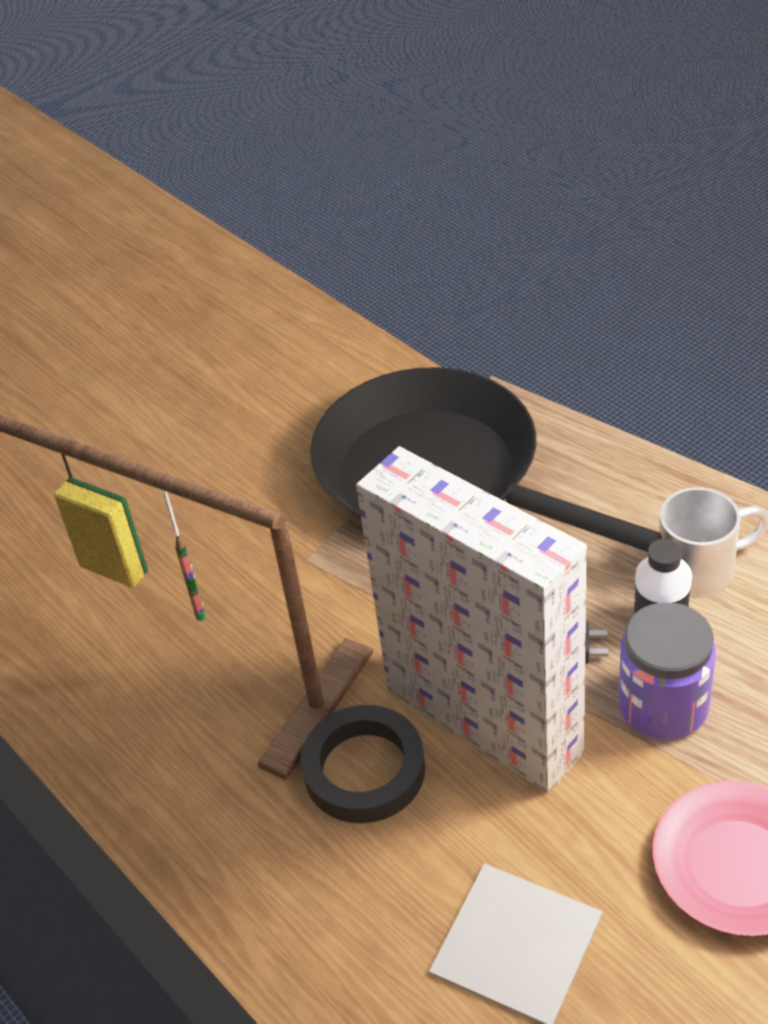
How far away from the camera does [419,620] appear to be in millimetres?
1233

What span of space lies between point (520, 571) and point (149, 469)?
338 mm

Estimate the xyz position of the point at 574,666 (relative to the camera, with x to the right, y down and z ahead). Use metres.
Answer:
(0.156, 0.127, 1.186)

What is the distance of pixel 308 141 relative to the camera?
127.49 inches

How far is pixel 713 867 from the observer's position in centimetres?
120.2

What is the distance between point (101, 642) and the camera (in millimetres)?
1438

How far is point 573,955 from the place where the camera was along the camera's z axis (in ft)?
3.81

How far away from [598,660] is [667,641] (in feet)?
0.43

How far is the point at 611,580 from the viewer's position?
4.694ft

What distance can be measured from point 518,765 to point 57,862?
2.167 ft

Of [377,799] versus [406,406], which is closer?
[377,799]

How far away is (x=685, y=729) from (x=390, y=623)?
27.9cm

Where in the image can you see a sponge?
(101, 531)

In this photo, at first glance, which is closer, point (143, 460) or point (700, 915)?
point (700, 915)

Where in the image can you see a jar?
[666, 670]

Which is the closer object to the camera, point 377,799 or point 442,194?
point 377,799

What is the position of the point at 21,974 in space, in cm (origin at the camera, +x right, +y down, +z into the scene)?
(-35.1, 44.7, 139.7)

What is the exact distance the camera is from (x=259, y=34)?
359.8 cm

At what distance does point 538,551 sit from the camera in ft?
3.59
